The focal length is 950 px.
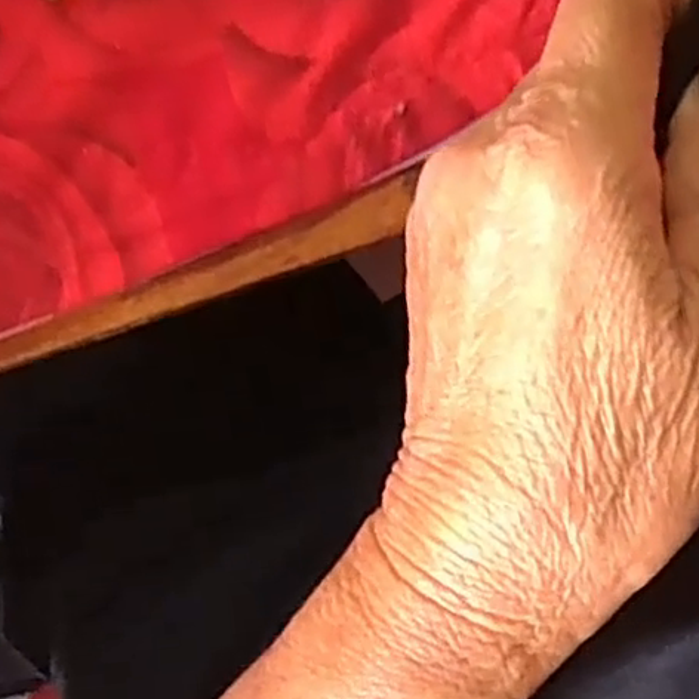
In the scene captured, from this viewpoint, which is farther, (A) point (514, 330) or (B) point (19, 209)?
(B) point (19, 209)

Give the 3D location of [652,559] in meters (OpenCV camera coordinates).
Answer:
(0.056, 0.038, 0.167)

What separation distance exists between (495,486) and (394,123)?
13.3 centimetres

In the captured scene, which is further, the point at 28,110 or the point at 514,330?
the point at 28,110

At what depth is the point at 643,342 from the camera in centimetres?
15.9

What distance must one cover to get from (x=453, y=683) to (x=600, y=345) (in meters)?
0.067

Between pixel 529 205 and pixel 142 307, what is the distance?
148 millimetres

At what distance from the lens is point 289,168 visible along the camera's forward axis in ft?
0.886

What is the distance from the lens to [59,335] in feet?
0.933

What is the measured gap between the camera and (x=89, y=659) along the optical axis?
35.4 centimetres

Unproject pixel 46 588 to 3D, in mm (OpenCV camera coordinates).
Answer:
(-112, 89, 356)

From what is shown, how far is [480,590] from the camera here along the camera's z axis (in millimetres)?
168

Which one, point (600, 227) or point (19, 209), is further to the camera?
point (19, 209)

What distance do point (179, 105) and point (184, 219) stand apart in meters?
0.032

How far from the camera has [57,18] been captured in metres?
0.279

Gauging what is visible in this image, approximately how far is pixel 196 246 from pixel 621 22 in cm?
13.6

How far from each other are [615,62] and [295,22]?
125 mm

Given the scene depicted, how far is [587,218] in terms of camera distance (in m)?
0.160

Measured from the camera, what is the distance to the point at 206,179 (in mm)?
272

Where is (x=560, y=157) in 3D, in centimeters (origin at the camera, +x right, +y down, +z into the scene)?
(3.6, -3.2, 16.2)

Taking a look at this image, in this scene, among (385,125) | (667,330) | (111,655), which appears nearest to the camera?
(667,330)

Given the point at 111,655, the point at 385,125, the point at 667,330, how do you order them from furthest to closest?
the point at 111,655 > the point at 385,125 > the point at 667,330

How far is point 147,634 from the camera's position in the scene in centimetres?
36.8
